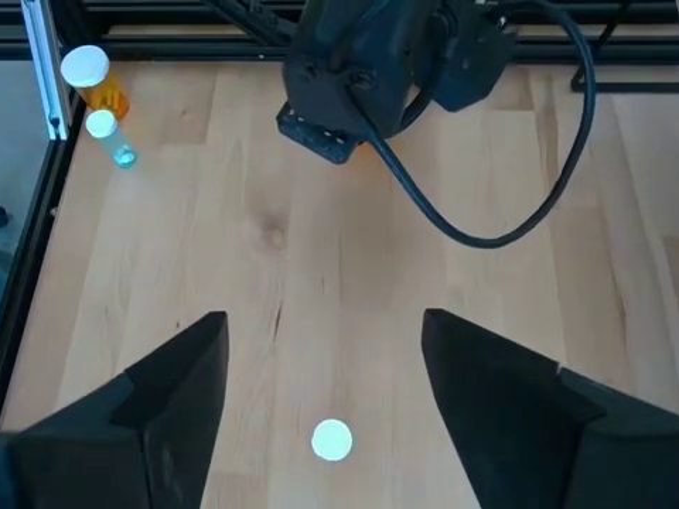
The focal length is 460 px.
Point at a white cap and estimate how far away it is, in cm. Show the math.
Position in the image: (86, 64)
Opposite edges: (61, 66), (108, 66)
Span in the image = 108 - 61 = 47 px
Actual span ≈ 4.6 cm
Depth = focal length · actual span / span in the image = 460 · 4.6 / 47 = 45.0 cm
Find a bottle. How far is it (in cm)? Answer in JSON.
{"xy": [102, 129], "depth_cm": 41.6}
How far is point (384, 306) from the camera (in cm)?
39.8
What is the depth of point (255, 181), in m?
0.453
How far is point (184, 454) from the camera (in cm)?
6.9
